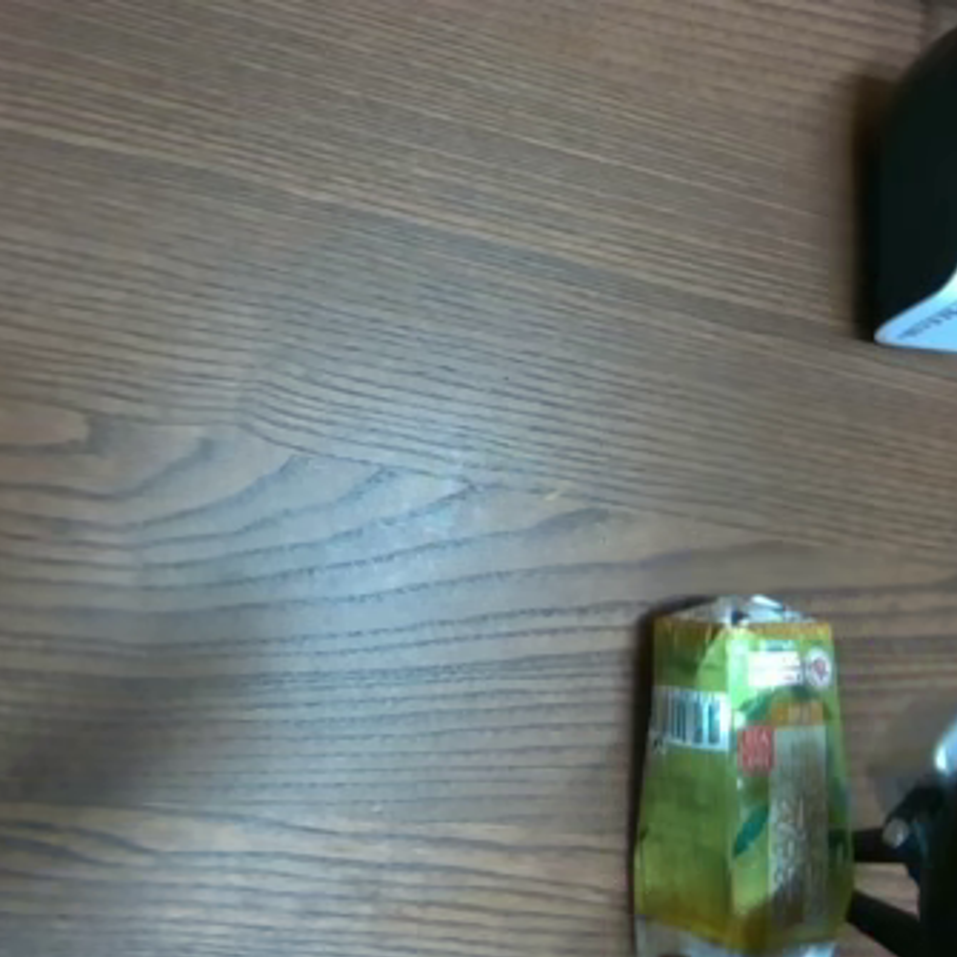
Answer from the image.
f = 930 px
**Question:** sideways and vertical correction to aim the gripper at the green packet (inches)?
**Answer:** You'd go 4.2 in to the right and 6.4 in down.

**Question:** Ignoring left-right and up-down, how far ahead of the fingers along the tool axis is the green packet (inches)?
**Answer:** Roughly 6.1 in.

